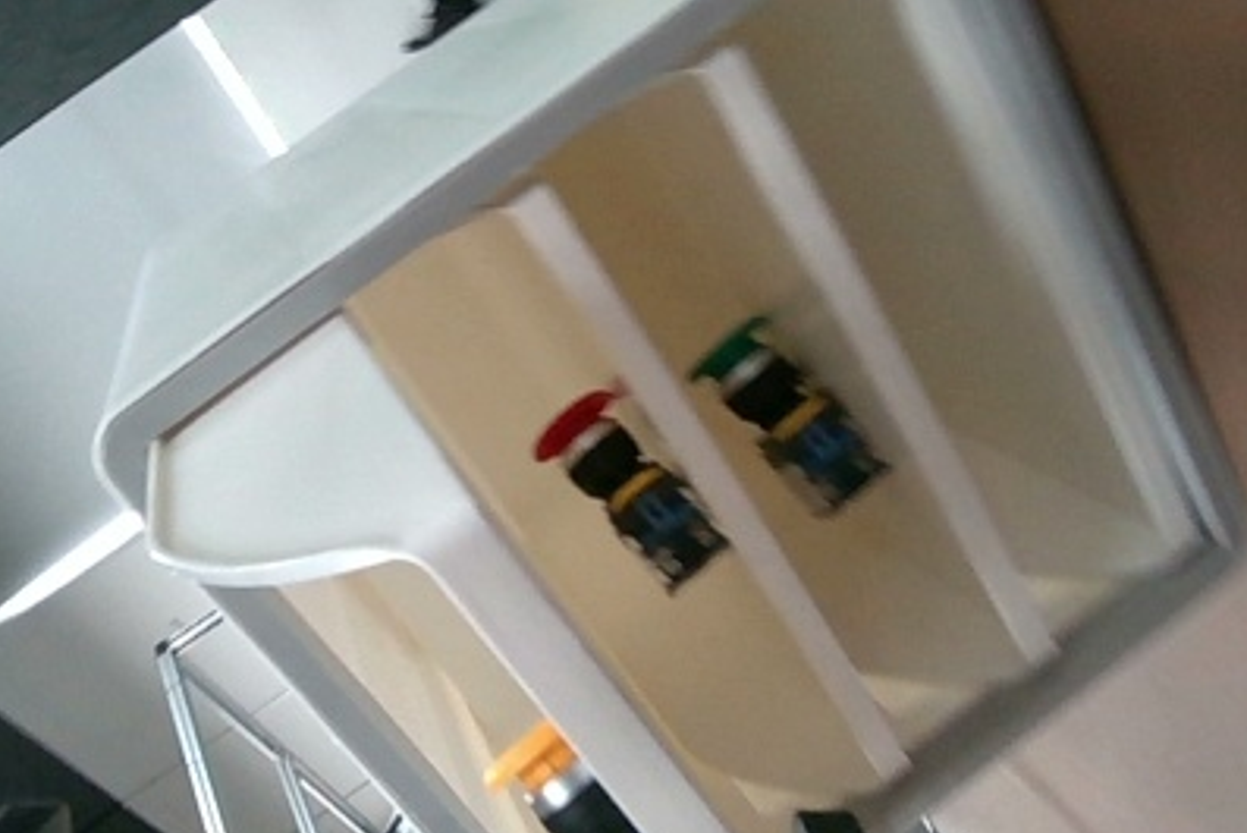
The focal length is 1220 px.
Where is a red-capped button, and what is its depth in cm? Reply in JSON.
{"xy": [604, 469], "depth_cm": 45.5}
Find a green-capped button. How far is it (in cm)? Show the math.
Pixel: (780, 410)
Endpoints: (723, 338), (858, 496)
Size in pixels = √((858 − 723)² + (496 − 338)²) = 208 px
Real size ≈ 7.8 cm
Distance from the camera = focal length × real size / size in pixels = 1220 × 7.8 / 208 = 45.8 cm
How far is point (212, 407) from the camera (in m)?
0.32
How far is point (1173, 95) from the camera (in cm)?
32.8
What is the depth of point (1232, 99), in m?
0.31
